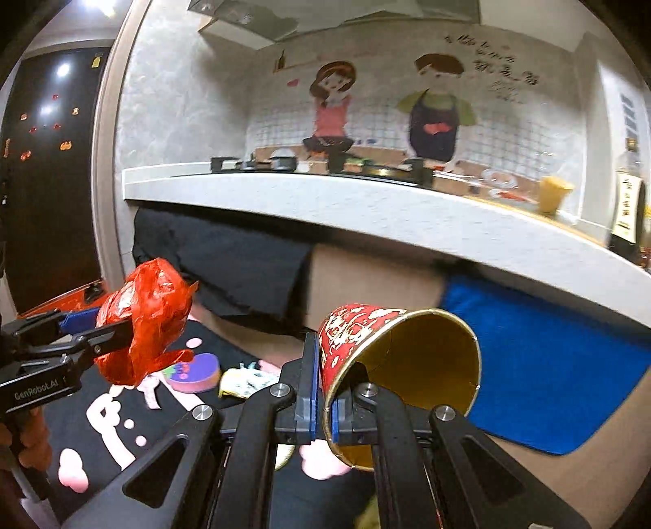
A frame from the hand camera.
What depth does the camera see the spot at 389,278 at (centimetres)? Around 27.5 centimetres.
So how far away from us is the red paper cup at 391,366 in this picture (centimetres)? Around 15.0 centimetres.
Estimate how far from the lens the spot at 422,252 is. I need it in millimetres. Around 252 millimetres.
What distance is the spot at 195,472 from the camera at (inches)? Around 1.6 inches.
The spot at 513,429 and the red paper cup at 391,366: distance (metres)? Around 0.277 metres.
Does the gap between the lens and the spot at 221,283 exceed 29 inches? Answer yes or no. No.
